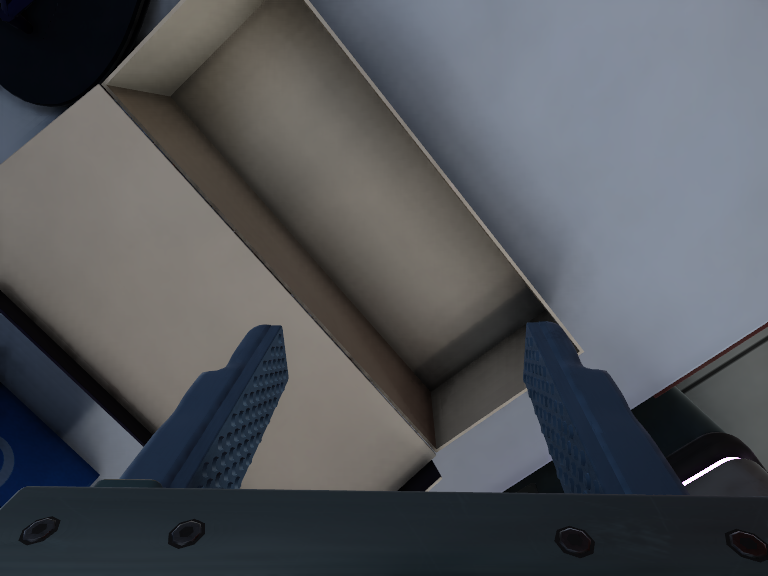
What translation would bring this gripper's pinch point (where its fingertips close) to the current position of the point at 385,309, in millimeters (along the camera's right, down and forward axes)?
(-5, -6, 184)

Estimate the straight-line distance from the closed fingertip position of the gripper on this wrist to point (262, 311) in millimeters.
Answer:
127

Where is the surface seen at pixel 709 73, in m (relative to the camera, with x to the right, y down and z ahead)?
(0.191, -0.126, 0.300)

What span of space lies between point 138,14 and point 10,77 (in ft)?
0.285

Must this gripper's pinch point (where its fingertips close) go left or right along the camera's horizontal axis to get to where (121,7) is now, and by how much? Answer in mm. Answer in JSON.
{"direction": "left", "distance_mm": 154}

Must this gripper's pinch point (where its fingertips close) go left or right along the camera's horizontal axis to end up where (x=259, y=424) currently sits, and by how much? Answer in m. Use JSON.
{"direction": "left", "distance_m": 0.039}

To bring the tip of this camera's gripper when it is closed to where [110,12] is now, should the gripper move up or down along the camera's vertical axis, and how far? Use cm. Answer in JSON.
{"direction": "up", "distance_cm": 17.6}

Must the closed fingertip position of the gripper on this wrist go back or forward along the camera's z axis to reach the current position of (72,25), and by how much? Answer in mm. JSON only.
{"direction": "forward", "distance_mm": 131}

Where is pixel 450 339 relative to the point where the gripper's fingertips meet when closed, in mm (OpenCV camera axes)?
(40, 15, 188)

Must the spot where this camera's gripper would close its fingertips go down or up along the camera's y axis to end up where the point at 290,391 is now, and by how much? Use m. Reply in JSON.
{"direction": "down", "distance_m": 0.036}

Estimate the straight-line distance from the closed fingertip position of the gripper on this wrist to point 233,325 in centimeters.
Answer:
13.4

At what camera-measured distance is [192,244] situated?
25.9cm

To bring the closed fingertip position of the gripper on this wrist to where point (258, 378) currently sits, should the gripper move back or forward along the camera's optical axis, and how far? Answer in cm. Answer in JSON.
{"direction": "back", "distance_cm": 2.7}

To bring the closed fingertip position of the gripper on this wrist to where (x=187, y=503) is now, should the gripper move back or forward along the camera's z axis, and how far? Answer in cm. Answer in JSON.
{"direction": "back", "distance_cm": 8.9}

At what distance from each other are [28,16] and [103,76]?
0.163 ft

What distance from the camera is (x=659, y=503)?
0.228 feet

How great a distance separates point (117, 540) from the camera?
6.8 centimetres

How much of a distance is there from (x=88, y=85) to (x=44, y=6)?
0.046 metres

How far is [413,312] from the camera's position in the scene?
346 millimetres

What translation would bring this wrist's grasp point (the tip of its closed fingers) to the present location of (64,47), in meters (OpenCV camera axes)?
(-0.191, -0.160, 0.134)
